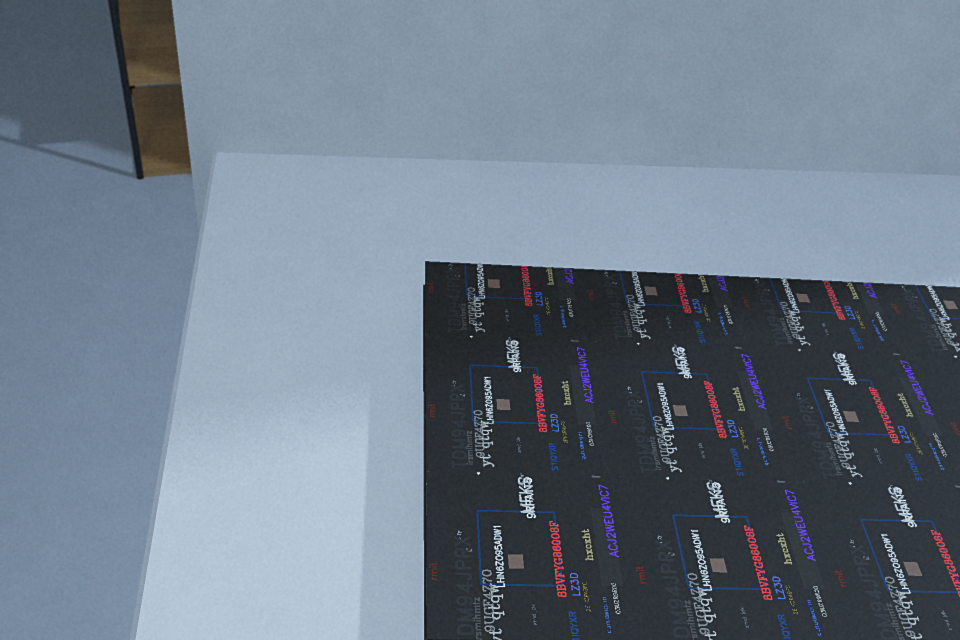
Pixel (x=403, y=113) lies at roughly 44.6 centimetres from the camera.
Pixel (x=948, y=273) lies at roughly 44.1 centimetres from the camera.
Along the viewing axis, pixel (x=116, y=257) lies beyond pixel (x=740, y=363) by 105.7 centimetres.
The estimated depth of pixel (x=76, y=539) from the camera is 109.3 centimetres.
